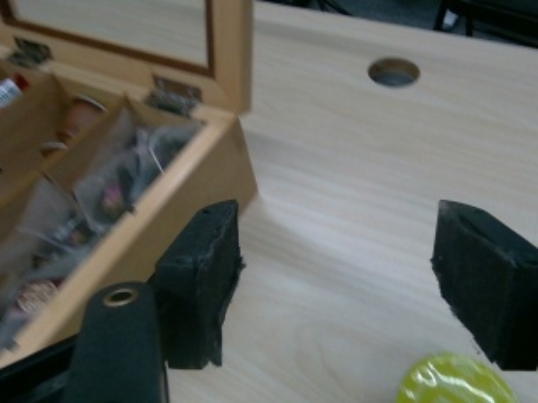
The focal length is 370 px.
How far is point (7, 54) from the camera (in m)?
0.273
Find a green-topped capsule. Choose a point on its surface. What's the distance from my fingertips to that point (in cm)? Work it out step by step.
Where the fingertips would meet: at (334, 222), depth ≈ 11.2 cm
Green-topped capsule: at (453, 380), depth ≈ 16.0 cm
Ahead = object depth - fingertip depth = 16.0 - 11.2 = 4.8 cm
Right of the fingertips ≈ 5.6 cm
Down from the fingertips ≈ 7.2 cm
Straight-line distance = √(ahead² + right² + down²) = √(4.8² + 5.6² + 7.2²) = 10.3 cm
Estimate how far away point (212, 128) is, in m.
0.208
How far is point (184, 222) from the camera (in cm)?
20.1
